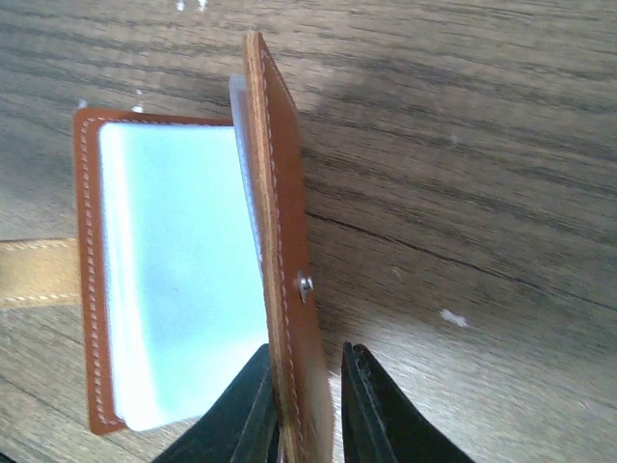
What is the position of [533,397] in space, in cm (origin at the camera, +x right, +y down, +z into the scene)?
(7.8, 5.7, 12.8)

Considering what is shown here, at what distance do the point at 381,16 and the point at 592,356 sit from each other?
0.14m

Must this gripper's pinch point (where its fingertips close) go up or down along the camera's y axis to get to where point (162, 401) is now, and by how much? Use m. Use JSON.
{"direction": "down", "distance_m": 0.018}

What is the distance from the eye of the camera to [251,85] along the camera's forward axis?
0.08m

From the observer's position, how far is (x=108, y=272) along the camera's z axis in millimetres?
115

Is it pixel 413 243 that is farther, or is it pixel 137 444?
pixel 137 444

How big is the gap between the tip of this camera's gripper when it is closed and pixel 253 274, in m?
0.04

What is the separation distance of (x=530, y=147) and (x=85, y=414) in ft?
0.76

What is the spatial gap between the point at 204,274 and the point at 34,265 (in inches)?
2.00

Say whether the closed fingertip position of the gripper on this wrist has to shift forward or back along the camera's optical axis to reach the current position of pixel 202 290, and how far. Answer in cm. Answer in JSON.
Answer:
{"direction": "forward", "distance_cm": 2.5}

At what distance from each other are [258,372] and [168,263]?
55mm

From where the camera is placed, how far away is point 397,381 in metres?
0.14

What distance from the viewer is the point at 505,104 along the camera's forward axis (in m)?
0.13

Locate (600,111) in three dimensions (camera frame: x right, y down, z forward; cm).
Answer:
(9.3, -3.8, 11.8)

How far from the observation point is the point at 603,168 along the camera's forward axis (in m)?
0.12

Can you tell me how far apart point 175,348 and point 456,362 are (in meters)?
0.10

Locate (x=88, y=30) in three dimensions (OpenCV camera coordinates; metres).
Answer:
(-0.103, -0.095, 0.176)

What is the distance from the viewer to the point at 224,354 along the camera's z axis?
123 millimetres

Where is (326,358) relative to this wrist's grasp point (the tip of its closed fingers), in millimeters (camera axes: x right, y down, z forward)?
(6, 15, 52)

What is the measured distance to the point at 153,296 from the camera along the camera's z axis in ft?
0.37

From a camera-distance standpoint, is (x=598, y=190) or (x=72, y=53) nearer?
(x=598, y=190)

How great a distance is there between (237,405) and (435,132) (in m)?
0.11

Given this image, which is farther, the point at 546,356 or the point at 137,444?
the point at 137,444

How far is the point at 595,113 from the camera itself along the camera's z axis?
118mm

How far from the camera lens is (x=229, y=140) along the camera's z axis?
129 millimetres
